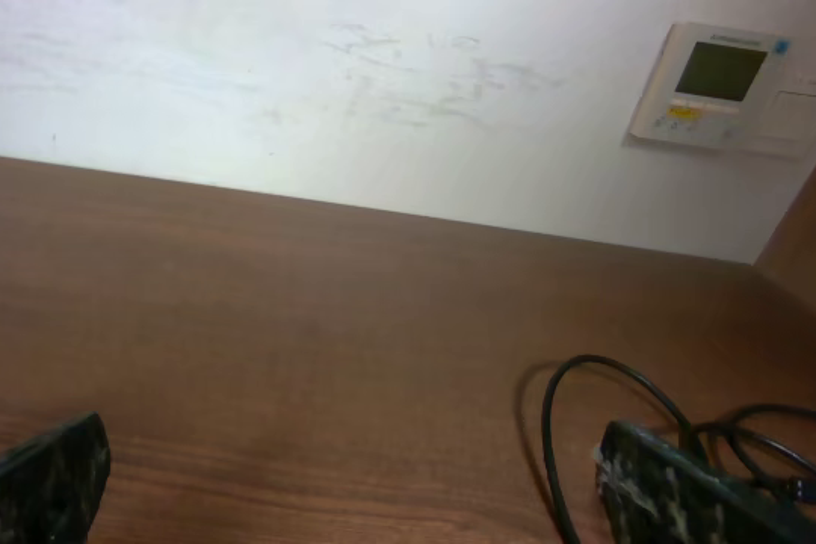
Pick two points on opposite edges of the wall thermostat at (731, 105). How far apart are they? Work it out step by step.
Actual span: about 12.8 cm
Edge pixels: (725, 147), (742, 30)
Span in the image = sqrt((742 - 725)^2 + (147 - 30)^2) = 118 px
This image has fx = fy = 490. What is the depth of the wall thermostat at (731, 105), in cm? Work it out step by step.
Depth = focal length * actual span / span in the image = 490 * 12.8 / 118 = 53.2 cm
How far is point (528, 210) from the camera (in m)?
0.637
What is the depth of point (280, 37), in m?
0.540
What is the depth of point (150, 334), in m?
0.367
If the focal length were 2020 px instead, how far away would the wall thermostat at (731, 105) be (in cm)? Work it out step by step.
Depth = focal length * actual span / span in the image = 2020 * 12.8 / 118 = 219.1 cm
